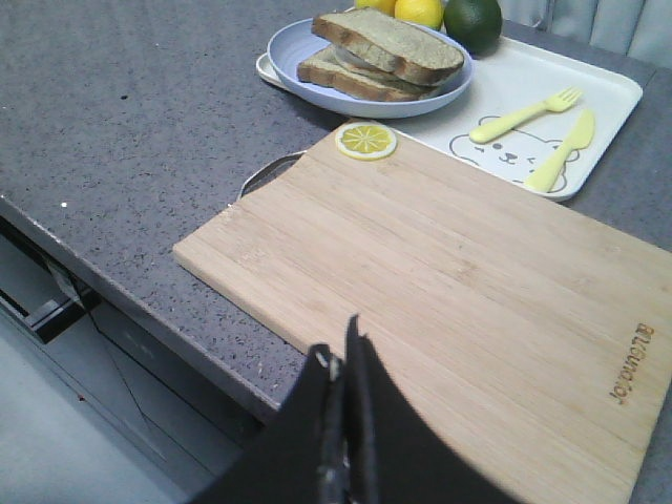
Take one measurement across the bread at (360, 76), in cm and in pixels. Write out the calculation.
Actual size ≈ 14.0 cm
Endpoints: (305, 60), (430, 96)
Size in pixels = √((430 − 305)² + (96 − 60)²) = 130 px
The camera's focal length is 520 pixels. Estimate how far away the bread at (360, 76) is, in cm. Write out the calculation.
Distance = focal length × actual size / size in pixels = 520 × 14.0 / 130 = 56.0 cm
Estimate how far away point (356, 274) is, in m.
0.376
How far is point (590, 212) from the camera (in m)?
0.456
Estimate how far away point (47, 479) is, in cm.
109.8
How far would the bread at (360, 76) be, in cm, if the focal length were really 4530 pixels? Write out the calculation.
Distance = focal length × actual size / size in pixels = 4530 × 14.0 / 130 = 487.8 cm
